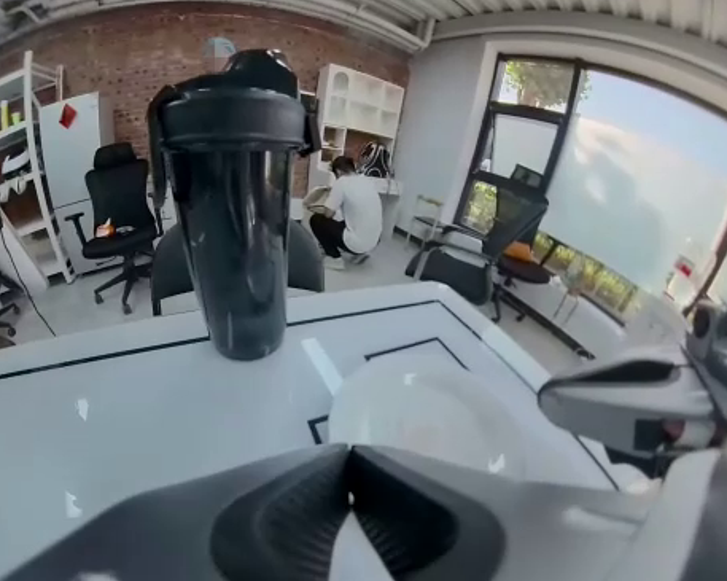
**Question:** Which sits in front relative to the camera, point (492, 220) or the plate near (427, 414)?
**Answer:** The plate near (427, 414)

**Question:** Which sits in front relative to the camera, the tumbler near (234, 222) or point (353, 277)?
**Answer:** The tumbler near (234, 222)

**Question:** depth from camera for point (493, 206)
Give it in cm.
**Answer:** Around 270.1 cm

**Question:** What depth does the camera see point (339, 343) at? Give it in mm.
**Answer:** Around 225 mm

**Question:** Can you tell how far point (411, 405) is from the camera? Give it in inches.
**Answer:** Around 7.0 in

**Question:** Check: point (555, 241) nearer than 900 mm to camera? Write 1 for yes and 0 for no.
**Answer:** 0

